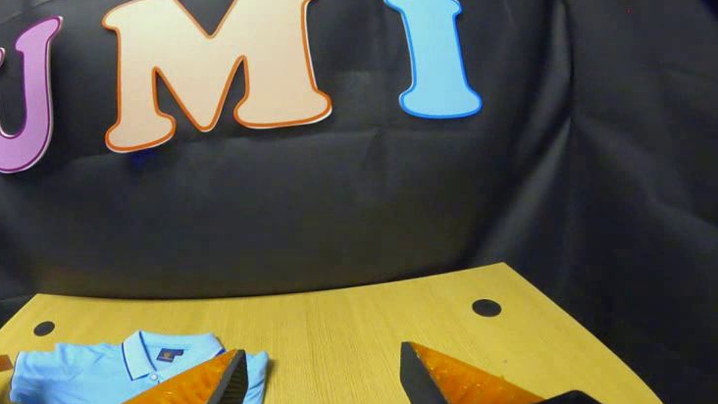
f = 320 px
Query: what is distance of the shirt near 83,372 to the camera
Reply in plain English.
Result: Looks like 26.0 cm.
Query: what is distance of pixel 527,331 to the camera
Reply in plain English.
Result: Looks like 40.3 cm.
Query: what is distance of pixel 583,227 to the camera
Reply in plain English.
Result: Looks like 70.4 cm.
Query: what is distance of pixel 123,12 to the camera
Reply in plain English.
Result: Looks like 30.5 cm.
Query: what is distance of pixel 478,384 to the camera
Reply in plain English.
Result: Looks like 9.6 cm.
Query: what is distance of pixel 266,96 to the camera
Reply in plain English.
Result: Looks like 43.5 cm.
